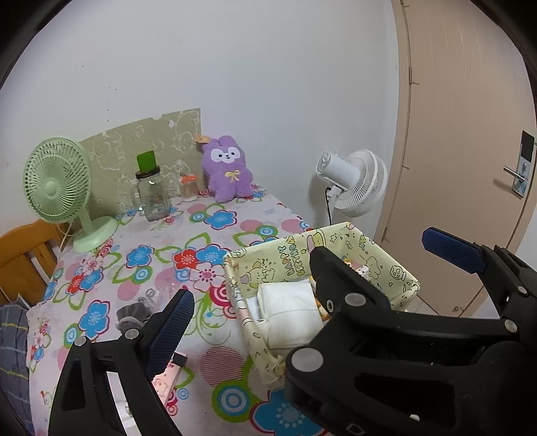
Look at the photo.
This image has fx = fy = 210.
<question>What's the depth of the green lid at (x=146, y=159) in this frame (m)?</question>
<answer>About 0.434 meters</answer>
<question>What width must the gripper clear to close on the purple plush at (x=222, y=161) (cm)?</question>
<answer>About 11.7 centimeters</answer>
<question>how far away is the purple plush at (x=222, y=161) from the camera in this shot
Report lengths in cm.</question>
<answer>About 56.2 centimeters</answer>
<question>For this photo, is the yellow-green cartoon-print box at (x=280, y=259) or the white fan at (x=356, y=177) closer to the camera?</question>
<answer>The yellow-green cartoon-print box</answer>
